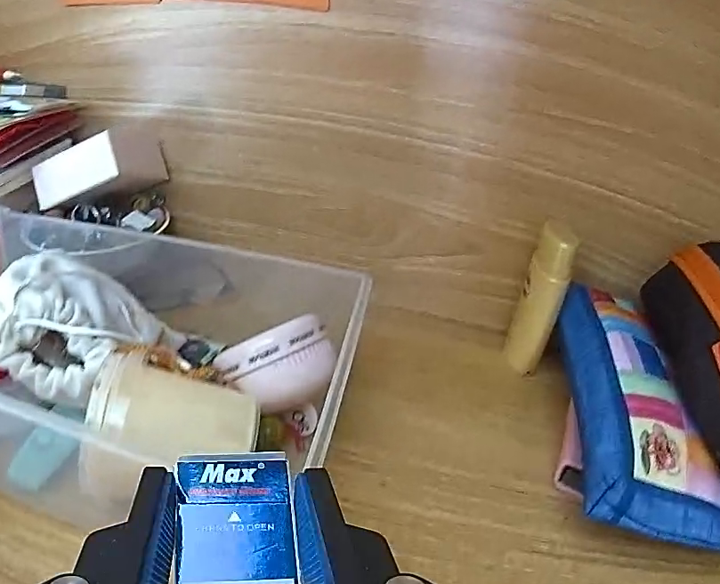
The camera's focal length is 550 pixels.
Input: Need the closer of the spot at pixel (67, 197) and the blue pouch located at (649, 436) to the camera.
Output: The blue pouch located at (649, 436).
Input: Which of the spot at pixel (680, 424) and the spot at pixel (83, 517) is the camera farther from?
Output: The spot at pixel (680, 424).
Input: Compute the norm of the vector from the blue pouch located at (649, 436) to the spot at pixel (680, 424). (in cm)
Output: 2.9 centimeters.
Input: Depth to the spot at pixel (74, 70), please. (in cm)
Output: 36.8 centimeters.
